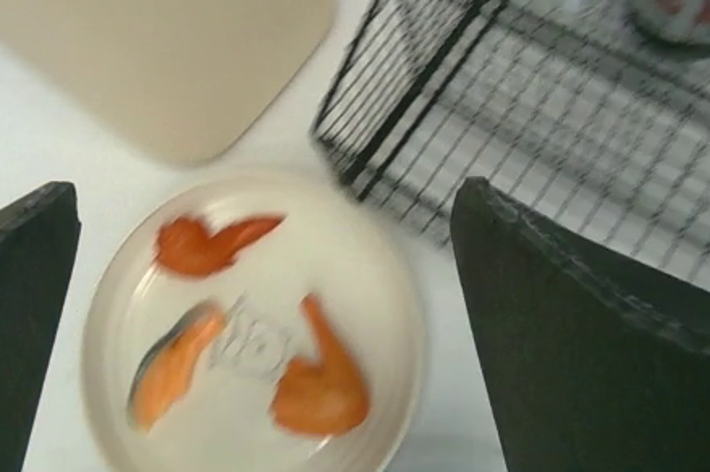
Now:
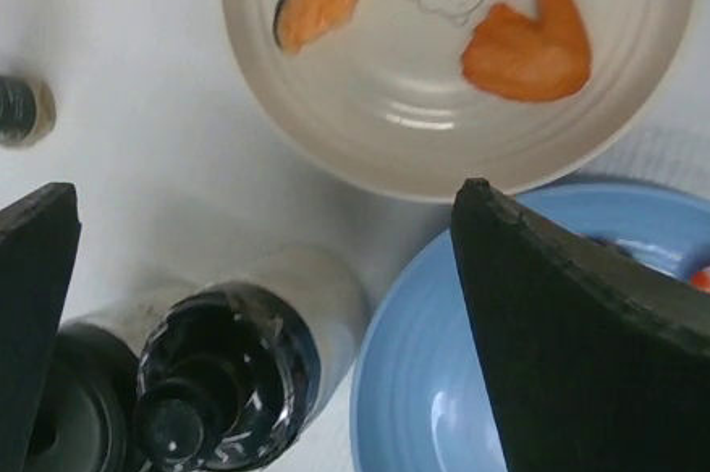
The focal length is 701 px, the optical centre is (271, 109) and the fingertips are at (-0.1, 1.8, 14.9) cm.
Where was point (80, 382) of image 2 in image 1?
out of view
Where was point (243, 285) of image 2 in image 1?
out of view
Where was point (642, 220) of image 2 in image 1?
out of view
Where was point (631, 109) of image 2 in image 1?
[398, 426]
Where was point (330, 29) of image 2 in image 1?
[173, 403]
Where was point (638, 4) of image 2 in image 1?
[389, 342]
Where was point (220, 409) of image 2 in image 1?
out of view
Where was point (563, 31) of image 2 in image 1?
[337, 373]
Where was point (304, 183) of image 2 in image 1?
out of view
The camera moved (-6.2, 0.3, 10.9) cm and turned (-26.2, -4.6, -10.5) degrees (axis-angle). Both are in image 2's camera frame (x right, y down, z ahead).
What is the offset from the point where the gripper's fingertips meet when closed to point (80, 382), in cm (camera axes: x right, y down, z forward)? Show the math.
In image 1: out of view, so can't triangulate
Depth by eye ~ 23.8 cm
Right of the camera = (x - centre x) * depth / focal length = (80 - 271) * 23.8 / 701 = -6.5 cm
Down from the camera = (y - centre y) * depth / focal length = (382 - 109) * 23.8 / 701 = 9.3 cm
Offset = (right, down, depth) - fingertips = (-6.5, 9.3, 23.8) - (-0.1, 1.8, 14.9) = (-6.4, 7.5, 8.9) cm
Between the fingers? no
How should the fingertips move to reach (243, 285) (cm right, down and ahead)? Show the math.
In image 1: out of view, so can't triangulate
Depth by eye ~ 23.6 cm
Right of the camera = (x - centre x) * depth / focal length = (243 - 271) * 23.6 / 701 = -0.9 cm
Down from the camera = (y - centre y) * depth / focal length = (285 - 109) * 23.6 / 701 = 5.9 cm
Offset = (right, down, depth) - fingertips = (-0.9, 5.9, 23.6) - (-0.1, 1.8, 14.9) = (-0.8, 4.1, 8.7) cm
Between the fingers? no
